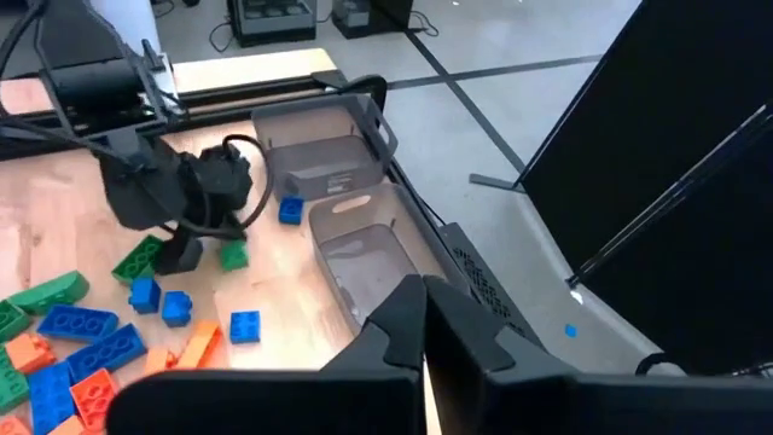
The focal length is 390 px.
<question>How big is the blue block at x=76, y=324 along its longest side? Roughly is fine. Tell me briefly.</question>
<answer>About 3 inches.</answer>
